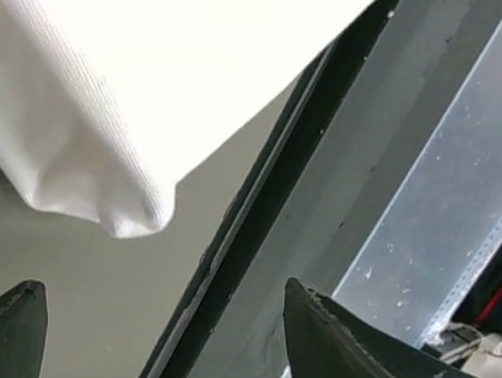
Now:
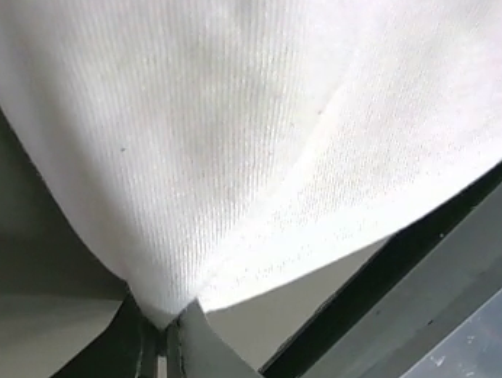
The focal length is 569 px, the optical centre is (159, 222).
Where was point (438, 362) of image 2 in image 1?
[367, 274]
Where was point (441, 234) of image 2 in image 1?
[321, 129]
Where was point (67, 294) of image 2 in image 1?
out of view
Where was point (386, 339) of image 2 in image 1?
[305, 246]
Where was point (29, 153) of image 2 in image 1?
out of view
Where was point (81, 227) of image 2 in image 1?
out of view
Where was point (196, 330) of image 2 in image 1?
on the gripper
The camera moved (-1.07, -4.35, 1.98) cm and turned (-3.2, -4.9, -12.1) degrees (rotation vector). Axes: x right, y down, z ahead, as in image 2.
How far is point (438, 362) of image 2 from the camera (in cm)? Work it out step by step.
In image 1: (367, 274)
Lens distortion: small
With the camera's turn undone = (367, 274) rotated by (3.2, 4.9, 12.1) degrees = (409, 292)
Disparity in y = 292 - 362 = -70 px
Pixels from centre = 292 - 222 = 70 px
Depth = (focal length × move down - pixels from centre × move ahead) / disparity = (569 × (-4.35) - 70 × 1.98) / (-70) = (-2475.15 - 138.6) / (-70) = -2613.75 / (-70) = 37.3 cm
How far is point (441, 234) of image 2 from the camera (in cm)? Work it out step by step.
In image 1: (321, 129)
Lens distortion: small
With the camera's turn undone = (321, 129) rotated by (3.2, 4.9, 12.1) degrees = (397, 136)
Disparity in y = 136 - 234 = -98 px
Pixels from centre = 136 - 222 = -86 px
Depth = (focal length × move down - pixels from centre × move ahead) / disparity = (569 × (-4.35) - (-86) × 1.98) / (-98) = (-2475.15 - (-170.28)) / (-98) = -2304.87 / (-98) = 23.5 cm
